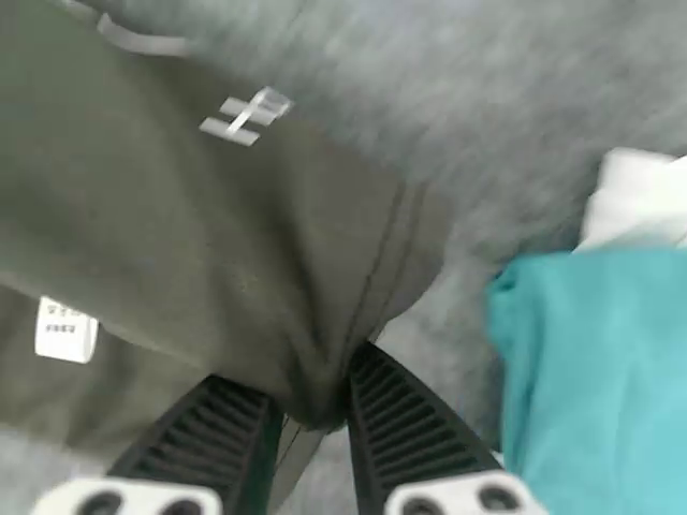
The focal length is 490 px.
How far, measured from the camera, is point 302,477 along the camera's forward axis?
0.768 feet

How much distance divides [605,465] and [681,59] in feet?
0.560

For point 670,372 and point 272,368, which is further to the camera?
point 670,372

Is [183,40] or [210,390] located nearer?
[210,390]

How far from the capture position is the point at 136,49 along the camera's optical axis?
18.3cm

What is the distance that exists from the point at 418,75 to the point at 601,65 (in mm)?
76

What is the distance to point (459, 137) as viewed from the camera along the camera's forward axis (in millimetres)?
205

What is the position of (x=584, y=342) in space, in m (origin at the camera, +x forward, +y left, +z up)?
(0.188, -0.094, -0.035)

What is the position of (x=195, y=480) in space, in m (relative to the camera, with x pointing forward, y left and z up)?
(0.079, 0.023, -0.037)

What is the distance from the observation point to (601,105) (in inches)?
8.07

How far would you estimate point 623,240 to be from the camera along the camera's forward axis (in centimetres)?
20.7

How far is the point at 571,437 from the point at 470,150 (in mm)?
121

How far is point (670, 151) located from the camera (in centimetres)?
21.0

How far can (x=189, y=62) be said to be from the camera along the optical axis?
0.598 ft

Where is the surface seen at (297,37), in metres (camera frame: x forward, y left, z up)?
(0.197, 0.016, 0.087)

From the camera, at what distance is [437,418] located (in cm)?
9.4

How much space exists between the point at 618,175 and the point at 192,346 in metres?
0.183

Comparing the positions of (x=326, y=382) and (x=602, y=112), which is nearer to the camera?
(x=326, y=382)

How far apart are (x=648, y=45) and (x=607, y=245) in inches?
3.32

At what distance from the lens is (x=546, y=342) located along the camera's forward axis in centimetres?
18.5

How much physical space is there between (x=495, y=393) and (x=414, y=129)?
127mm
